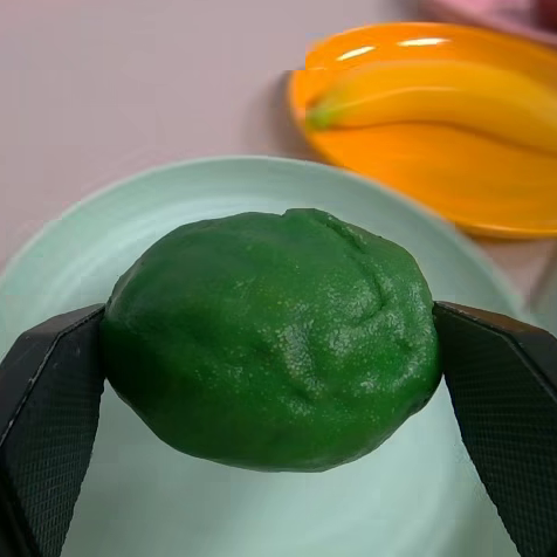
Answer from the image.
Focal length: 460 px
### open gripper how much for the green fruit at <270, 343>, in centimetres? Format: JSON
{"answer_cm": 6.6}

